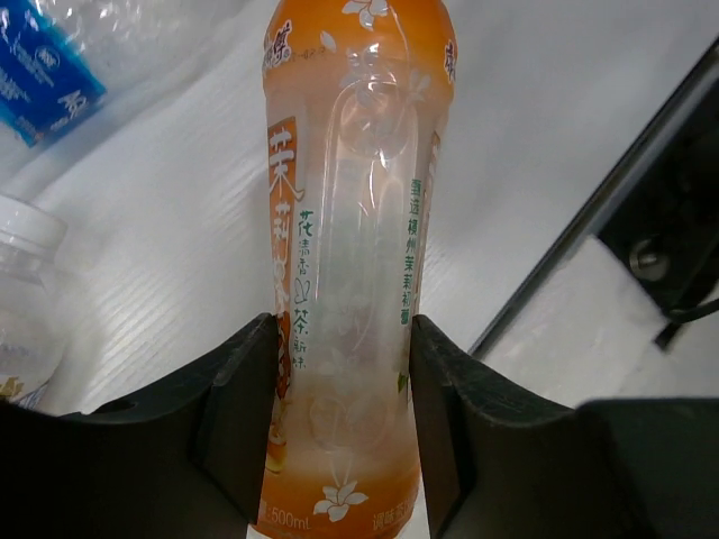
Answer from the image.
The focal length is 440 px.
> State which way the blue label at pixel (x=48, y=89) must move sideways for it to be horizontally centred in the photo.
right
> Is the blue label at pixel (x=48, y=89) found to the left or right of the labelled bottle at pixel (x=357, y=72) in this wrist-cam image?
left
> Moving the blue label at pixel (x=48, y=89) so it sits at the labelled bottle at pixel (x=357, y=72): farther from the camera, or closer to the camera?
closer
